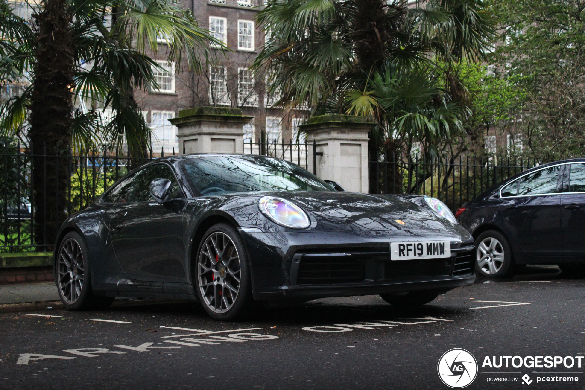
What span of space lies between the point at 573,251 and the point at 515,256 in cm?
77

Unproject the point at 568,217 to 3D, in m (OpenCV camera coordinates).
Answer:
(3.32, 0.27, 8.62)

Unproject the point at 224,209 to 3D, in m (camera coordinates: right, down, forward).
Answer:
(-0.51, 0.11, 5.39)

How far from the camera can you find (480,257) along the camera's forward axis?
953 cm

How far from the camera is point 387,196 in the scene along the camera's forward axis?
628 cm

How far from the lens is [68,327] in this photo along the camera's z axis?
5656mm

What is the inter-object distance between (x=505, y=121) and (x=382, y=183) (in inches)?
497

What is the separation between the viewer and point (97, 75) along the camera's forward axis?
12.2m

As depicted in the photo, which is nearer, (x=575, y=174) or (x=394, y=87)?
(x=575, y=174)

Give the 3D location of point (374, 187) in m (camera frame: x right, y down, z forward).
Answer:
(1.48, -0.14, 12.99)

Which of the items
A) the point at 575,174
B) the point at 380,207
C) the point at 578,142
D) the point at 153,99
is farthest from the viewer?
the point at 153,99

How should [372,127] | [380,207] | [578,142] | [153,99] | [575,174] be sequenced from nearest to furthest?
[380,207]
[575,174]
[372,127]
[578,142]
[153,99]

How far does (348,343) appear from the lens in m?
4.44

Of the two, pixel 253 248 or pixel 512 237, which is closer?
pixel 253 248

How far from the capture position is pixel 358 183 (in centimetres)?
1162

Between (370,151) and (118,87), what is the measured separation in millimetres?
4672

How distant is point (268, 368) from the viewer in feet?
12.3

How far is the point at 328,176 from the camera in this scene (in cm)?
1146

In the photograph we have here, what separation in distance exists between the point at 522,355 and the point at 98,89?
9.83m

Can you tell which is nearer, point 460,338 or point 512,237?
point 460,338

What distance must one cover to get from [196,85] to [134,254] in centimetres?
3213

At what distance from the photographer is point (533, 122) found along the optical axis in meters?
17.7

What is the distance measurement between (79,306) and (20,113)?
6.79 meters
